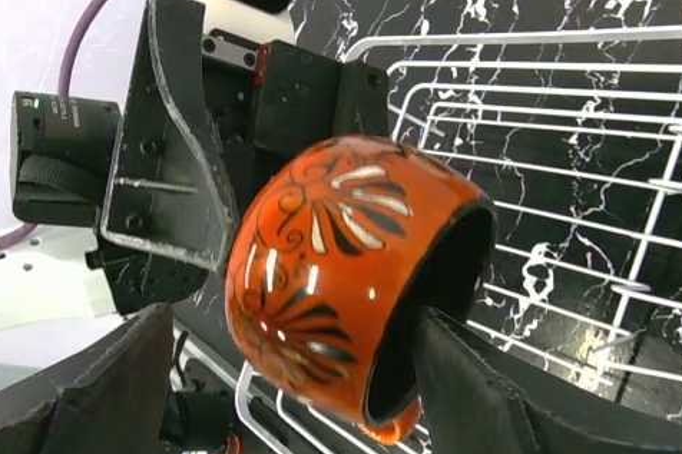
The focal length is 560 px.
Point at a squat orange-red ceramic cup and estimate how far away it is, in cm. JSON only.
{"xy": [364, 232], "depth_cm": 13.0}
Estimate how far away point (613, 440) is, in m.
0.062
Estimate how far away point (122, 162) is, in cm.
21.6
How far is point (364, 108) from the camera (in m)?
0.254
